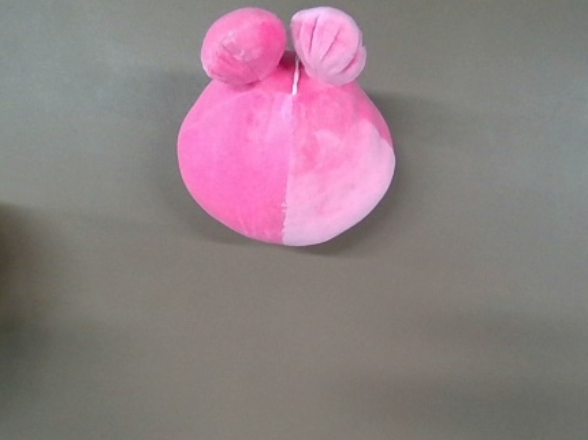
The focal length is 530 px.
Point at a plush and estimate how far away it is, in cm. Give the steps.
Pixel: (283, 144)
Edges: (284, 27), (288, 245)
Apparent size = √((288 − 284)² + (245 − 27)²) = 218 px
Real size ≈ 17.0 cm
Distance = focal length × real size / apparent size = 530 × 17.0 / 218 = 41.3 cm
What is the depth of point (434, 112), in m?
0.518
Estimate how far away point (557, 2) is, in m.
0.494
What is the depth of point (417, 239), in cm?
54.5
